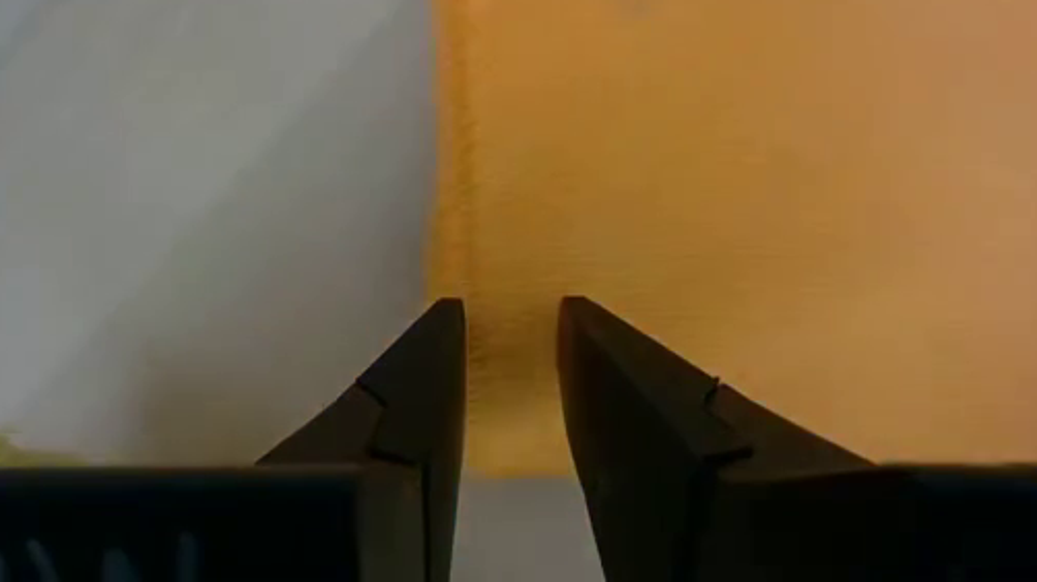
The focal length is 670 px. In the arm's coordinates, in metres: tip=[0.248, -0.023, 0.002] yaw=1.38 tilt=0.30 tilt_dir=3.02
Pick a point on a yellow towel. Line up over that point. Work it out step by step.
Yellow towel: at (769, 25)
Spot straight below the gripper: (499, 320)
Offset right in the image ≈ 0.046 m
Offset up in the image ≈ 0.052 m
Image right, in the arm's axes = (cos(yaw), sin(yaw)) = (cos(1.38), sin(1.38)) = (0.190, 0.982)
Image up, in the arm's axes = (-sin(yaw), cos(yaw)) = (-0.982, 0.190)
Move = offset right * image right + offset up * image up = 0.046 * (0.190, 0.982) + 0.052 * (-0.982, 0.190) = (-0.042, 0.055) m
Goal = tip + move = (0.248, -0.023) + (-0.042, 0.055) = (0.206, 0.032) m
Distance to move = sqrt((-0.042)^2 + 0.055^2) = 0.069 m
Lined up before moving (within 0.02 m)? 0.069 >= 0.02, so no
